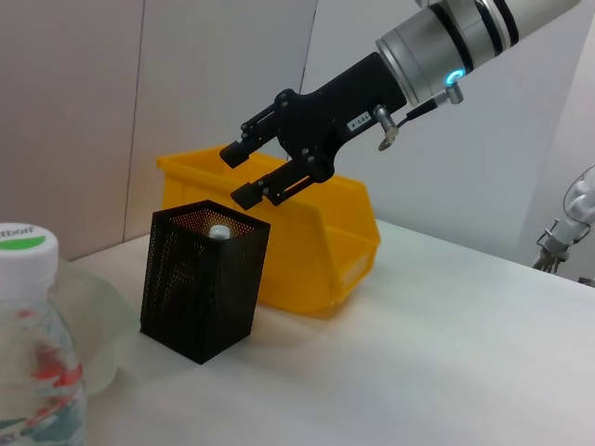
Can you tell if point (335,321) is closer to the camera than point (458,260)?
Yes
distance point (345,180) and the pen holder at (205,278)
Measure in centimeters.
25.1
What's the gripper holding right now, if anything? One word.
Nothing
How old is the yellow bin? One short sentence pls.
I can't tell the bin's age from a photo.
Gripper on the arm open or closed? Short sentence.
The gripper is open, with a gap between its fingers.
